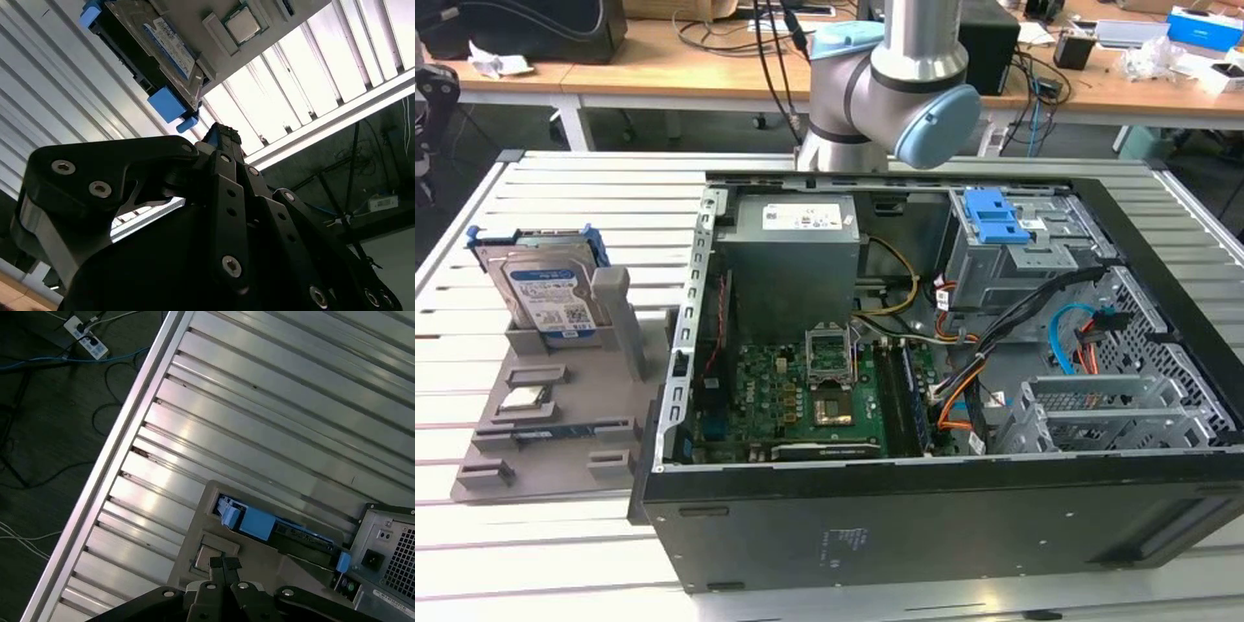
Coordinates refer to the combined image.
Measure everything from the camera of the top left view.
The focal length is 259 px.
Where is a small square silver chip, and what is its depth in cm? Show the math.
Location: (241, 24)
Endpoints: (234, 13), (251, 38)
Size in the image = sqrt((251 - 234)^2 + (38 - 13)^2) = 30 px
True size ≈ 3.4 cm
Distance from the camera = focal length * true size / size in the image = 259 * 3.4 / 30 = 29.4 cm
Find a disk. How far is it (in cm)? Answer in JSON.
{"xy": [165, 39], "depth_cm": 24.6}
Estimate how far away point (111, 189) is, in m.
0.075
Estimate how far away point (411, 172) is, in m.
1.371
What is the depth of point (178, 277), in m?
0.063
